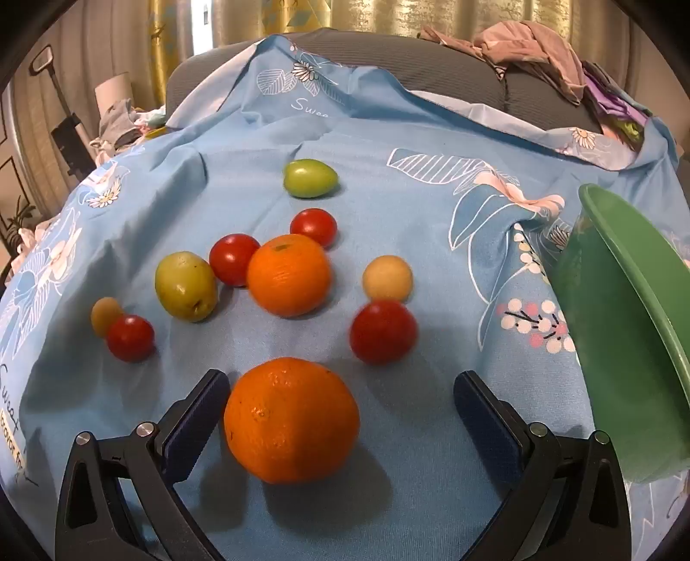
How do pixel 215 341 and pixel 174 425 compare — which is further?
pixel 215 341

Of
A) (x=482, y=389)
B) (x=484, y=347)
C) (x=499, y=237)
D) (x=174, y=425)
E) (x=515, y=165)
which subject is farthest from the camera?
(x=515, y=165)

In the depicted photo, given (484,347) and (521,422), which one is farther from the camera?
(484,347)

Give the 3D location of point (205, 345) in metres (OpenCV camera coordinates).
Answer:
(-0.070, 0.025, 0.121)

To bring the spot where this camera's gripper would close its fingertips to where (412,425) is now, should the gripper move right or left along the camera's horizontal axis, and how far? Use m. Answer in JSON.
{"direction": "right", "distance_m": 0.027}

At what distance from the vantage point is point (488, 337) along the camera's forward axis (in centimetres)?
11.4

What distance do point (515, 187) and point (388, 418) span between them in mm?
262

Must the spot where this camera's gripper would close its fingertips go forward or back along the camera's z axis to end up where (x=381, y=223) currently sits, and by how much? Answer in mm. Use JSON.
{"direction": "forward", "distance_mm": 54}

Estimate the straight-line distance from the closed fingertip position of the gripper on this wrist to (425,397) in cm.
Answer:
4.3

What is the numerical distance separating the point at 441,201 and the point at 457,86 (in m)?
0.378

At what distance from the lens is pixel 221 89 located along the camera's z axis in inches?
14.78

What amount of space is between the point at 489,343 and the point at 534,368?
0.087ft

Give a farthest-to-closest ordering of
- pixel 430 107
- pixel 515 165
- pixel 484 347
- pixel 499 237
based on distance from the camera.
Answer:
pixel 430 107
pixel 515 165
pixel 499 237
pixel 484 347

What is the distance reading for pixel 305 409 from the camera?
0.229ft

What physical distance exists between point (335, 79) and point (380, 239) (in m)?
0.371

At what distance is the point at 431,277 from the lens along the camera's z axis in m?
0.151

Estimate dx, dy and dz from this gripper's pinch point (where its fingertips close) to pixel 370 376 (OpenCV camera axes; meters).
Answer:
(0.011, -0.001, -0.016)

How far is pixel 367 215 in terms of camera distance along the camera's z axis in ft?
0.624

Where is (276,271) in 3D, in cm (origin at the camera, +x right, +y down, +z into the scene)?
(-2.9, -1.1, 11.3)

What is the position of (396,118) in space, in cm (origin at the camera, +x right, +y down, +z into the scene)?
(9.5, -31.8, 39.4)

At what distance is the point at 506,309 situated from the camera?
0.114m

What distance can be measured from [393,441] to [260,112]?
1.564 ft

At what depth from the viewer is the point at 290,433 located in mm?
65

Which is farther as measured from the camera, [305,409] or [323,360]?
[323,360]

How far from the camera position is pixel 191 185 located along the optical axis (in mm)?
200

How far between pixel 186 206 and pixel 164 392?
16.4 centimetres

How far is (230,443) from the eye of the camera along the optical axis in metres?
0.068
